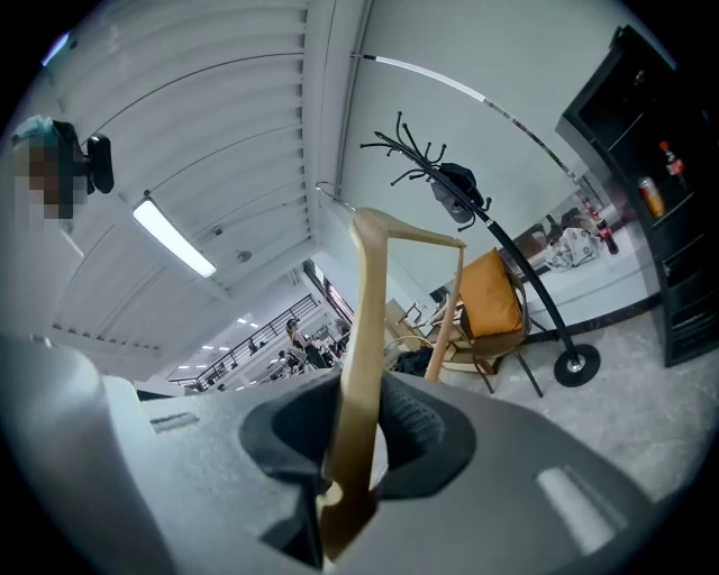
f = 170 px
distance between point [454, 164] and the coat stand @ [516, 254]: 51.0 cm
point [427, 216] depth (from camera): 139.9 cm
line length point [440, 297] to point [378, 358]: 218.7 cm
